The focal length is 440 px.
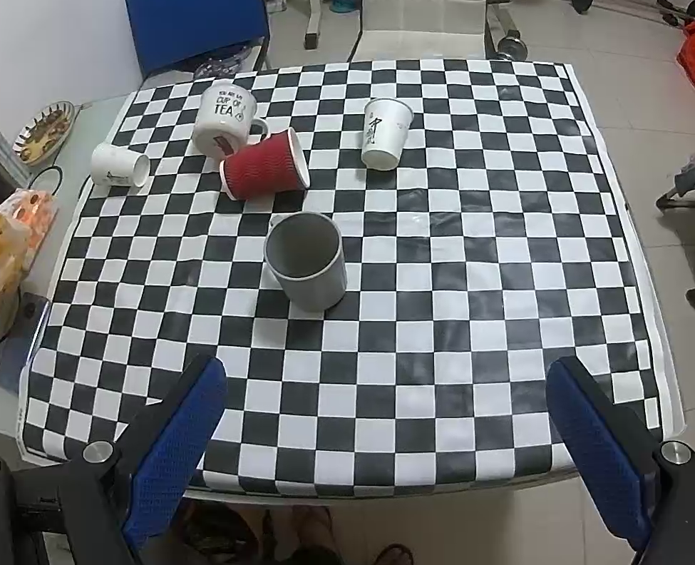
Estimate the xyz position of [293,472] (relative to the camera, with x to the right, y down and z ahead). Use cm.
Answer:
(-6.4, 21.5, 46.5)

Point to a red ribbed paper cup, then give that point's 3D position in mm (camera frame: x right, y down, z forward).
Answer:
(266, 175), at (-111, -142, 574)

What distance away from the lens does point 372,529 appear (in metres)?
1.053

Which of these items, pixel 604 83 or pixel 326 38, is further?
pixel 326 38

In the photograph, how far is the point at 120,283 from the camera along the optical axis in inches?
23.27

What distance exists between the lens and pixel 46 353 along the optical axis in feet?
1.805

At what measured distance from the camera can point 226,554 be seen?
0.993 m

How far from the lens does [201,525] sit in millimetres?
1000

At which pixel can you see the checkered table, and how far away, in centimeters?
(460, 327), 52.0 centimeters

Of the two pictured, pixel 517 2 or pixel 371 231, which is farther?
pixel 517 2

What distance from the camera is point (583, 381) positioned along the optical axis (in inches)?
3.79

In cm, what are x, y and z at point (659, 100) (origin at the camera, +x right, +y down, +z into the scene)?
(152.4, -86.3, 162.1)

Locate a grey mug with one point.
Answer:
[309,270]

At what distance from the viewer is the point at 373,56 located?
3.965 ft

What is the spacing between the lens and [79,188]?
0.696m

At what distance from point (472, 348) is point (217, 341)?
315 mm

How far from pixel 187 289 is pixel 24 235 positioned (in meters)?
0.279

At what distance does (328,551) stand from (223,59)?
1.472 m

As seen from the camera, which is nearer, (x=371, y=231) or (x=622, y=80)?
(x=371, y=231)

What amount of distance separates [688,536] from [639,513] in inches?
0.52

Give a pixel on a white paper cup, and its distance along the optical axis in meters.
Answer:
[120,166], 0.626 meters
